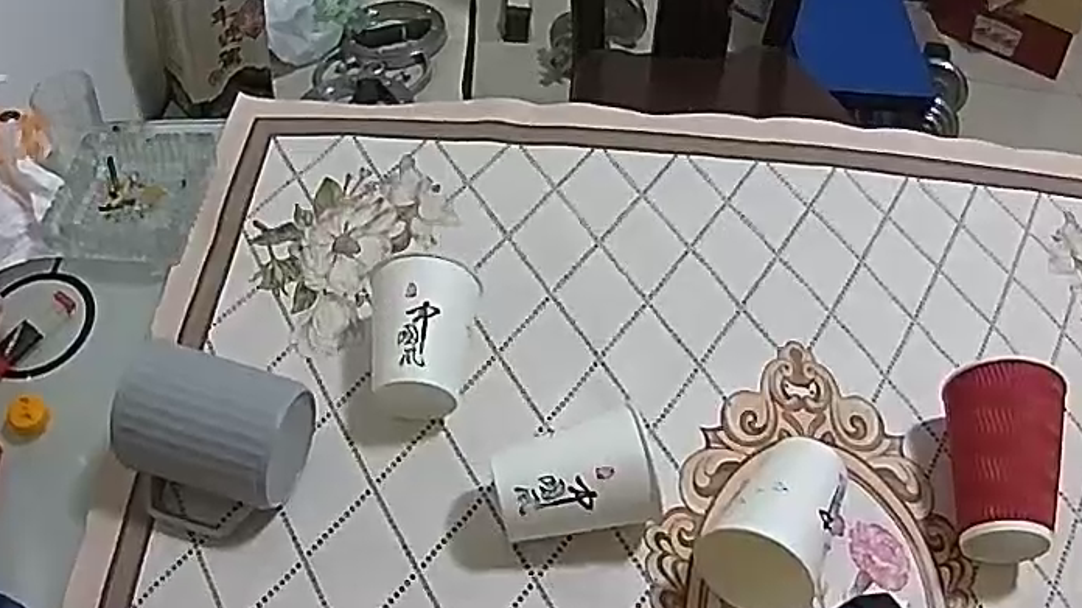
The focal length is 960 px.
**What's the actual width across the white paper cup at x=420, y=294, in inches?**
2.3

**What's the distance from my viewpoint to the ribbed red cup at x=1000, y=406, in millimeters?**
499

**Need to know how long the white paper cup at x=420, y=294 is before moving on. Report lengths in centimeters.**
10.2

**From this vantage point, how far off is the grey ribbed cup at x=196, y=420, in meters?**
0.523

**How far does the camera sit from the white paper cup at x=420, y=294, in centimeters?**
58.4

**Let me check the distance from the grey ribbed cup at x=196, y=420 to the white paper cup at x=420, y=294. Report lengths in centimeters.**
15.6

